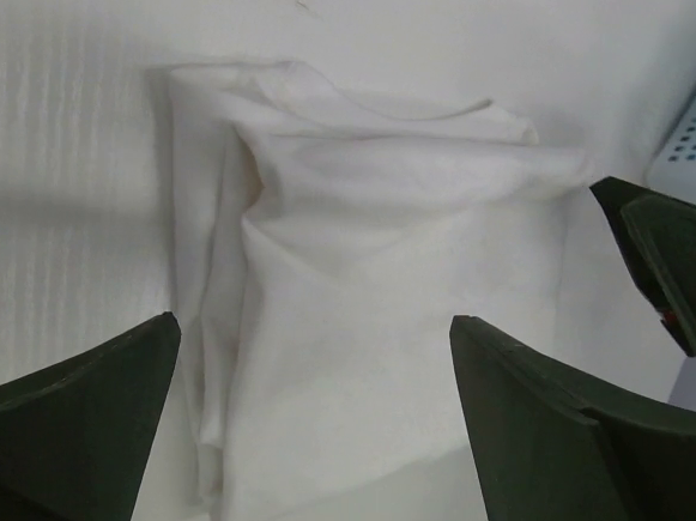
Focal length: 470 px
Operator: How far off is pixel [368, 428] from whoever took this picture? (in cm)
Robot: Around 29.7 cm
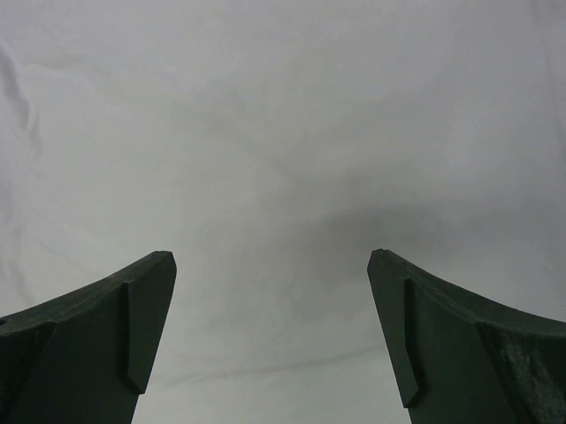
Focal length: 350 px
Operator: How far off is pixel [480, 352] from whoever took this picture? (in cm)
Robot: Around 6.7 cm
